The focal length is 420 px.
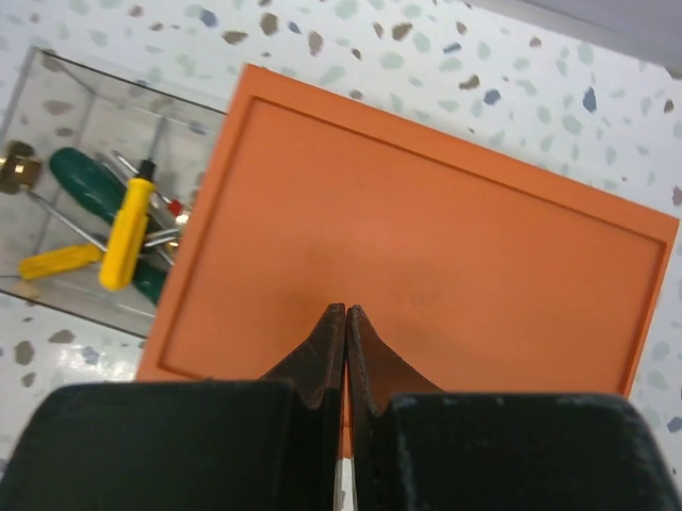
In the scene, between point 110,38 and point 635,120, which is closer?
point 110,38

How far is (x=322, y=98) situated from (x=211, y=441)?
0.190 metres

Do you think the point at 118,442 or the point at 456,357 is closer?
the point at 118,442

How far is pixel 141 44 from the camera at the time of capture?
1.108 ft

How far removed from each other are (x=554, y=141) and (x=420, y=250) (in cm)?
23.7

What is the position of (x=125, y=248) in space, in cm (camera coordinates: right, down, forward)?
(-15.7, -0.9, 29.1)

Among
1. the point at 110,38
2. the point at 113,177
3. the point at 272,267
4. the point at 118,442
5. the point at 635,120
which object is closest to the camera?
the point at 118,442

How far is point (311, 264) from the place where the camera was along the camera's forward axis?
0.652 ft

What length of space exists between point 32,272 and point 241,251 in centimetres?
21.8

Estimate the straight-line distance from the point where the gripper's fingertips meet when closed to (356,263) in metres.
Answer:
0.054

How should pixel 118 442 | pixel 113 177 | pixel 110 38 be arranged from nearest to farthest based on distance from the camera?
pixel 118 442 → pixel 113 177 → pixel 110 38

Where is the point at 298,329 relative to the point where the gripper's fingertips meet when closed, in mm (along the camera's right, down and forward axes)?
(-22, 14, 48)

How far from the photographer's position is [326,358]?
94mm

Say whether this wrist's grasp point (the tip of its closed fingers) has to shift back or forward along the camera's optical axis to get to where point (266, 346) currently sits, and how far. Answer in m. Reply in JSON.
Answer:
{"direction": "forward", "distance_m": 0.047}

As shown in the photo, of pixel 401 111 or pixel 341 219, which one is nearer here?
pixel 341 219

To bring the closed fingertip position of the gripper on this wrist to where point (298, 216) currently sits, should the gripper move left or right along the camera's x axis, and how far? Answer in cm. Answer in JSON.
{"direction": "left", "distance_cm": 2.3}

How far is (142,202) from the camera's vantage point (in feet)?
0.996

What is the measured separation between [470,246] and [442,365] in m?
0.059

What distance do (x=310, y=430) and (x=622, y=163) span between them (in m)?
0.418

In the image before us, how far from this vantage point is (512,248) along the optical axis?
20.6cm

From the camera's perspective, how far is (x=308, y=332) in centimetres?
19.8

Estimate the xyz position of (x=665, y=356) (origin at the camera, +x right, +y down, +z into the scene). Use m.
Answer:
(0.279, 0.083, 0.365)

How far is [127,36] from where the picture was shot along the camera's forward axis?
33.7cm

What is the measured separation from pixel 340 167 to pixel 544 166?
0.239m

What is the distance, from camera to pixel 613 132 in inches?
14.45

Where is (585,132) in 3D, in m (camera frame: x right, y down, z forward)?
(0.208, -0.114, 0.365)

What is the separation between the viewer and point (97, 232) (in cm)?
33.2
